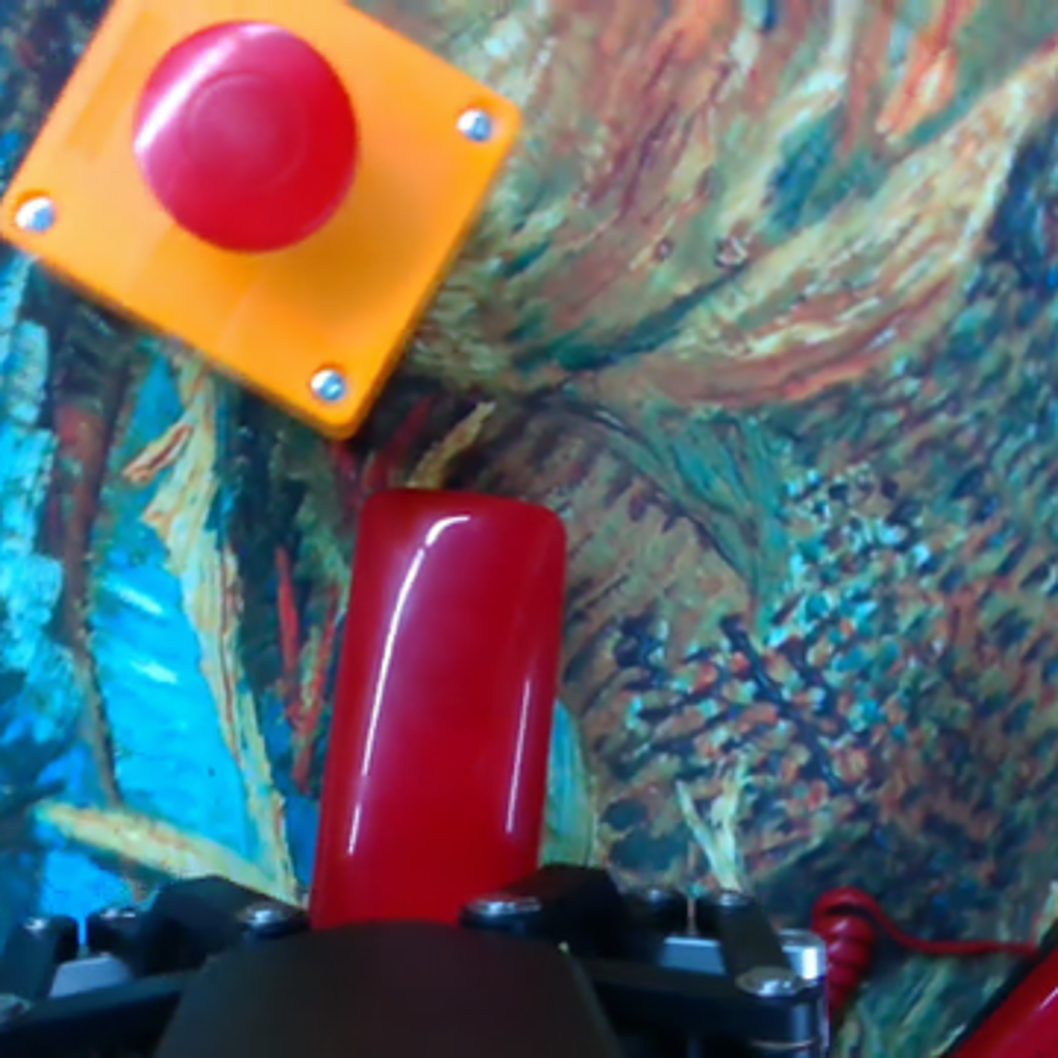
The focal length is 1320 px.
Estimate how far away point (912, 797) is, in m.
0.32
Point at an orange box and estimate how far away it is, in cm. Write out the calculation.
Pixel: (301, 312)
Opposite edges: (78, 71), (440, 278)
Size in pixels = sqrt((440 - 78)**2 + (278 - 71)**2) = 417 px
Actual size ~ 8.0 cm
Depth = focal length * actual size / size in pixels = 1320 * 8.0 / 417 = 25.3 cm
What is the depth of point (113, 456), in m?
0.32
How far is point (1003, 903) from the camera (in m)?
0.32
